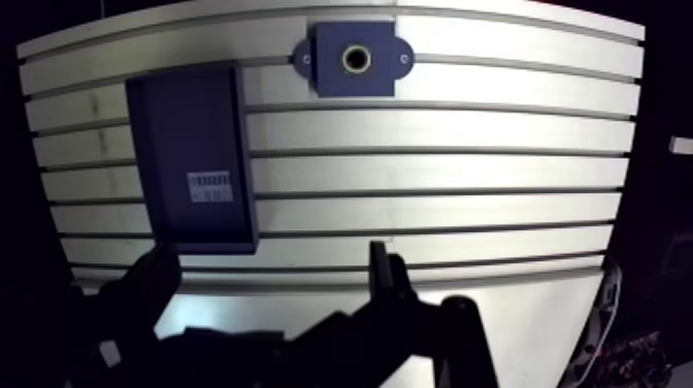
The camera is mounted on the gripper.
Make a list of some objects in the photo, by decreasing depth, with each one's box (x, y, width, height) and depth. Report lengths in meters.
- dark blue tray: [126, 66, 132, 188], 0.400 m
- blue block with hole: [293, 22, 122, 75], 0.356 m

